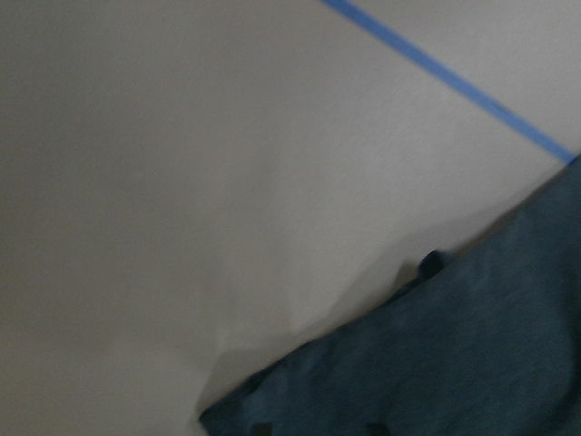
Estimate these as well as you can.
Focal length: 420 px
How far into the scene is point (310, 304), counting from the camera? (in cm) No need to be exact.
Depth: 20 cm.

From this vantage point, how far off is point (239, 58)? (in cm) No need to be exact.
About 20 cm.

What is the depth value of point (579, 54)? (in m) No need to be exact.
Point (579, 54) sits about 0.25 m away.

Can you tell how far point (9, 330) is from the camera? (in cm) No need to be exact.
Its depth is about 17 cm.

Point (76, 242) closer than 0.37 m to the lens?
yes

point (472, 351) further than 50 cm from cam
no

